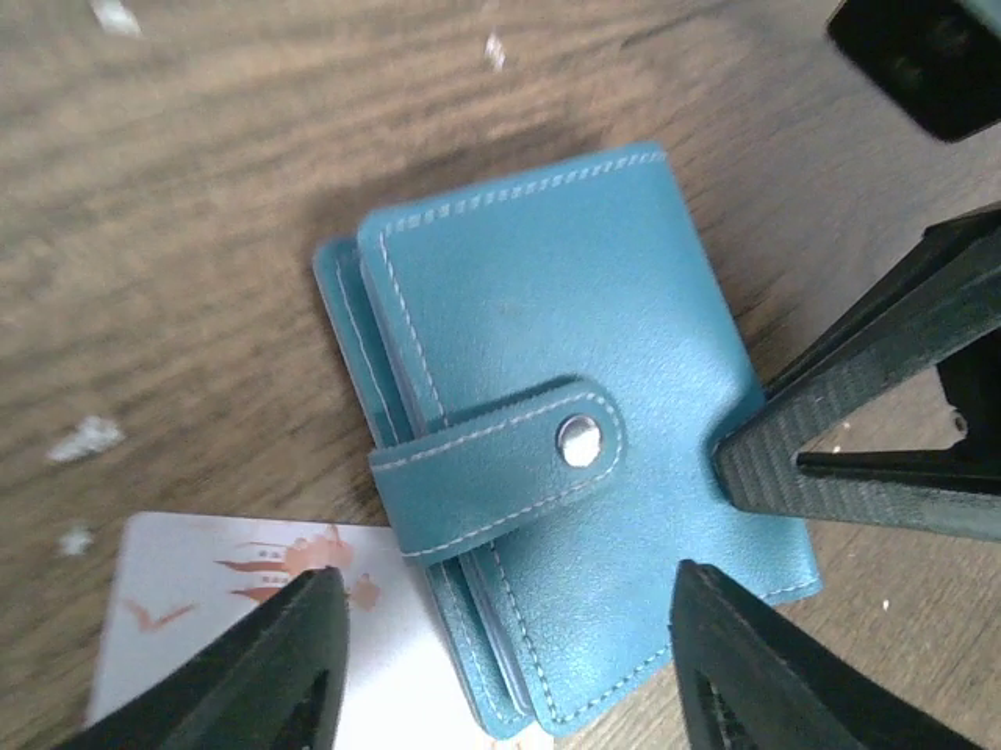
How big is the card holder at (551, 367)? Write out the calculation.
True size ≈ 10.2 cm
Opposite edges: (465, 189), (662, 664)
Size in pixels = √((662 − 465)² + (664 − 189)²) = 514 px
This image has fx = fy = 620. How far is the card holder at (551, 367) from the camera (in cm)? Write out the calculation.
Depth = focal length × true size ÷ size in pixels = 620 × 10.2 ÷ 514 = 12.3 cm
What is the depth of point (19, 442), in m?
0.10
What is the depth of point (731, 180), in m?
0.17
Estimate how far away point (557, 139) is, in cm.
14.7
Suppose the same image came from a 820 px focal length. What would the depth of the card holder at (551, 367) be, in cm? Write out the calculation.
Depth = focal length × true size ÷ size in pixels = 820 × 10.2 ÷ 514 = 16.3 cm
